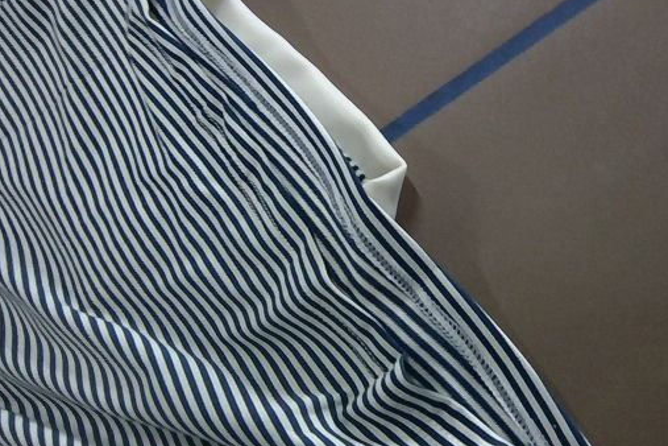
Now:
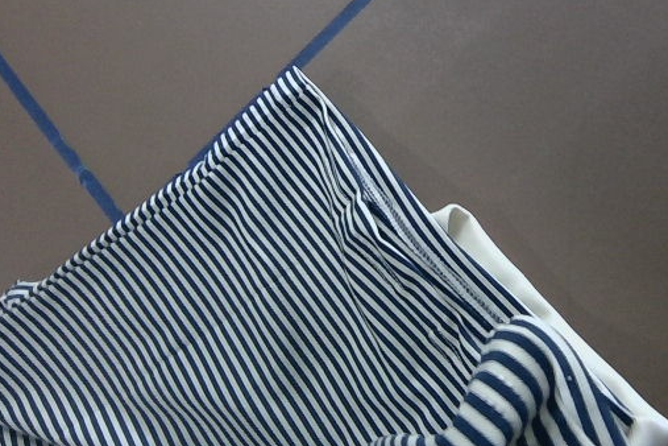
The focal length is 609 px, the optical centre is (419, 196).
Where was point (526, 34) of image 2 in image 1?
[665, 192]
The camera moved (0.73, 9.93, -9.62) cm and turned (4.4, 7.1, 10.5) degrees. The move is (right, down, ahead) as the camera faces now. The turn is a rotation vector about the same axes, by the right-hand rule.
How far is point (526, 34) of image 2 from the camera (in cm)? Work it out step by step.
In image 1: (665, 192)
Lens distortion: small
Corrected for the turn = (665, 192) rotated by (-4.4, -7.1, -10.5) degrees = (581, 202)
Shift in y = 202 - 34 = 168 px
Pixels from centre = 202 - 196 = 6 px
Depth = (focal length · move down - pixels from centre · move ahead) / shift = (609 · 9.93 - 6 · (-9.62)) / 168 = (6047.37 - (-57.72)) / 168 = 6105.09 / 168 = 36.3 cm
